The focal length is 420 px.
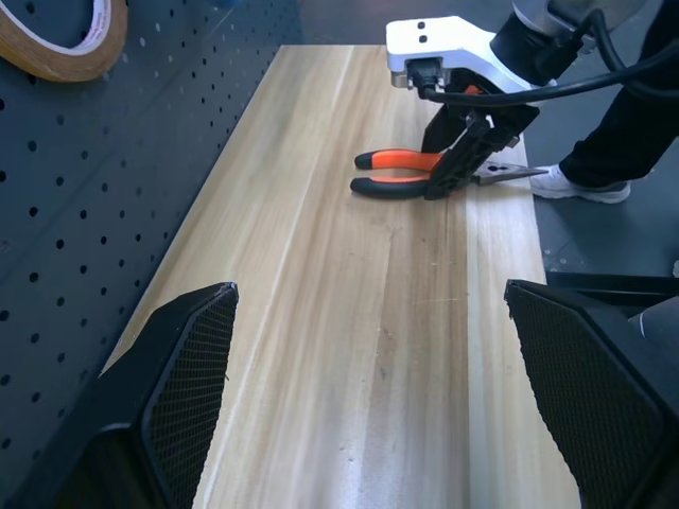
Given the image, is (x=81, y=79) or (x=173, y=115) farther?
(x=173, y=115)

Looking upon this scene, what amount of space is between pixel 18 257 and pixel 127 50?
0.145 m

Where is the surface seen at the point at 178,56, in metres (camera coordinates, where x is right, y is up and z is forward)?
(-0.123, 0.153, 0.320)

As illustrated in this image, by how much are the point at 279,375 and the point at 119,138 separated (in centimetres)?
18.0

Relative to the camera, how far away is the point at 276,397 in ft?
0.834

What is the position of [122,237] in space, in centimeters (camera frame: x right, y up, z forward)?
(-14.3, 1.3, 27.7)

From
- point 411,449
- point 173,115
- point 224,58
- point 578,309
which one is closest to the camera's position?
point 578,309

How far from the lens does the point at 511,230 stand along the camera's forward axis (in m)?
0.319

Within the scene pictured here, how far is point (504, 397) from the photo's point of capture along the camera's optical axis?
243 mm

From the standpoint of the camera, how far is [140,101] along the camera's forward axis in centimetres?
28.0

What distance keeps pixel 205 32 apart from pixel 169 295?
0.735 ft

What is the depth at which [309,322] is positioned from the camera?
28.3 centimetres

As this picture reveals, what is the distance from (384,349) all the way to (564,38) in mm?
207

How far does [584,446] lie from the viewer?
73mm

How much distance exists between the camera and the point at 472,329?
27.0 centimetres

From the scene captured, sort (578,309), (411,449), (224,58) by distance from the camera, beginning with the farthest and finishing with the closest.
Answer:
(224,58), (411,449), (578,309)

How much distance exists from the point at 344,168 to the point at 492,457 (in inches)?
10.06

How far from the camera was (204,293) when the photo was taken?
0.302 ft

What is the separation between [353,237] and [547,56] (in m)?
0.171

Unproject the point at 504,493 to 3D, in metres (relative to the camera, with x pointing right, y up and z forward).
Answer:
(0.085, -0.123, 0.216)

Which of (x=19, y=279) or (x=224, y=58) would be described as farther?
(x=224, y=58)

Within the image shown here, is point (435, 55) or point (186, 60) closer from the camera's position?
point (435, 55)

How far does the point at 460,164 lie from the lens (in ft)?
1.011
